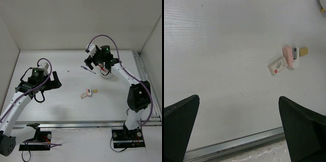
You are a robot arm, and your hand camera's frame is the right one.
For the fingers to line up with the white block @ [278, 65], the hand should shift 10.4 cm to the right.
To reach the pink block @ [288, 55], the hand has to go right.
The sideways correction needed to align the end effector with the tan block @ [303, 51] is 19.0 cm to the right.
